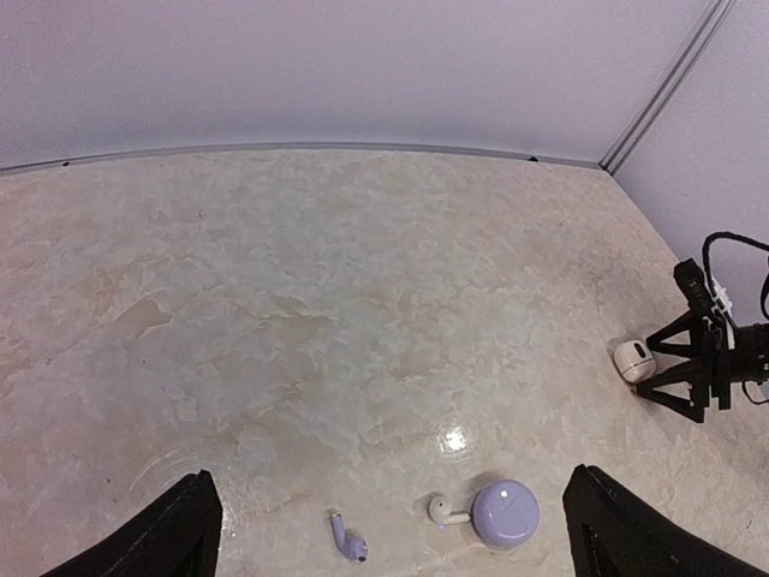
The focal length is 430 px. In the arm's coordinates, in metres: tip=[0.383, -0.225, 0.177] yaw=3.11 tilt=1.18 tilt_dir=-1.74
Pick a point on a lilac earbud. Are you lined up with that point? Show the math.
Lilac earbud: pixel (351, 546)
Spot straight below the gripper: (300, 551)
Gap right in the picture ≈ 0.029 m
Gap up in the picture ≈ 0.004 m
Picture right, in the arm's axes = (cos(yaw), sin(yaw)) = (cos(3.11), sin(3.11)) = (-1.000, 0.032)
Picture up, in the arm's axes = (-sin(yaw), cos(yaw)) = (-0.032, -1.000)
Move = gap right * picture right + gap up * picture up = 0.029 * (-1.000, 0.032) + 0.004 * (-0.032, -1.000) = (-0.029, -0.003) m
Target = tip + move = (0.383, -0.225) + (-0.029, -0.003) = (0.354, -0.228) m
Length of the move = sqrt((-0.029)^2 + (-0.003)^2) = 0.029 m
Lined up (within 0.02 m)? 0.029 >= 0.02, so no
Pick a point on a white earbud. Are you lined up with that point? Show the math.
White earbud: pixel (439, 510)
Spot straight below the gripper: (300, 551)
Gap right in the picture ≈ 0.089 m
Gap up in the picture ≈ 0.031 m
Picture right, in the arm's axes = (cos(yaw), sin(yaw)) = (cos(3.11), sin(3.11)) = (-1.000, 0.032)
Picture up, in the arm's axes = (-sin(yaw), cos(yaw)) = (-0.032, -1.000)
Move = gap right * picture right + gap up * picture up = 0.089 * (-1.000, 0.032) + 0.031 * (-0.032, -1.000) = (-0.090, -0.028) m
Target = tip + move = (0.383, -0.225) + (-0.090, -0.028) = (0.293, -0.253) m
Length of the move = sqrt((-0.090)^2 + (-0.028)^2) = 0.094 m
Lined up (within 0.02 m)? 0.094 >= 0.02, so no
